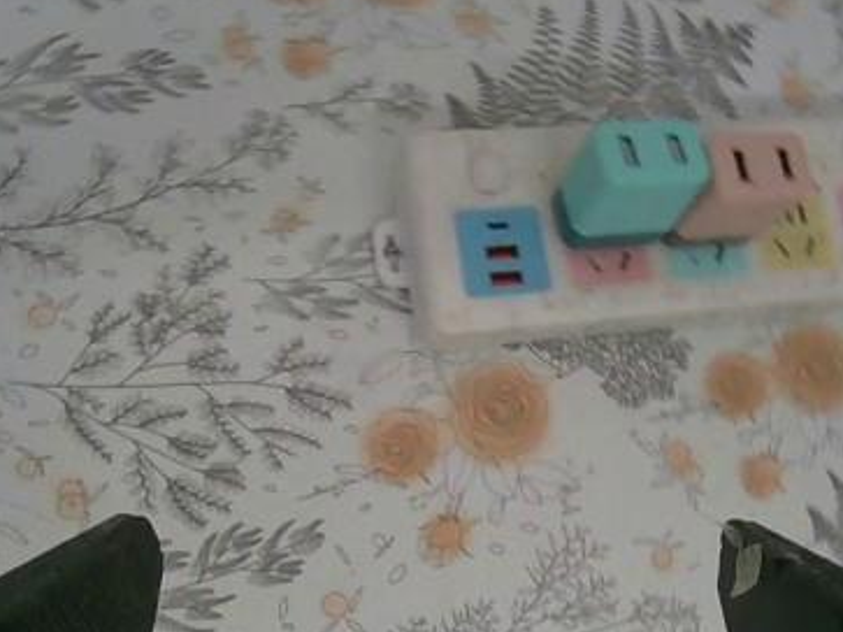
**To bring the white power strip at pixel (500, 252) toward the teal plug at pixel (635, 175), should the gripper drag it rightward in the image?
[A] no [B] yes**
[B]

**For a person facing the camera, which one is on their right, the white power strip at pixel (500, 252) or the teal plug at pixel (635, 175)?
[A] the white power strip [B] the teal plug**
[A]

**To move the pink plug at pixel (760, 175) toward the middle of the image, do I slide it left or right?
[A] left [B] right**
[A]

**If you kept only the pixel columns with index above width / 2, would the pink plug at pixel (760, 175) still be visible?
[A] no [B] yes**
[B]

